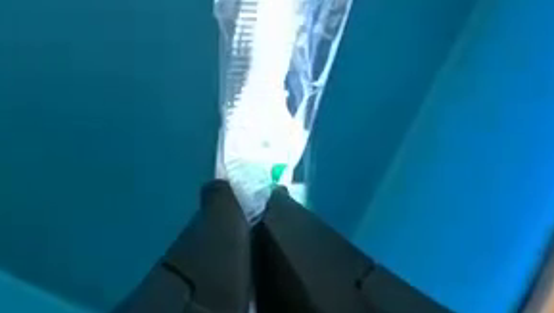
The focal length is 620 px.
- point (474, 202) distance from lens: 0.190 m
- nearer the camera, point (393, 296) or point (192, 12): point (393, 296)
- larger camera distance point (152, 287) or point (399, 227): point (399, 227)
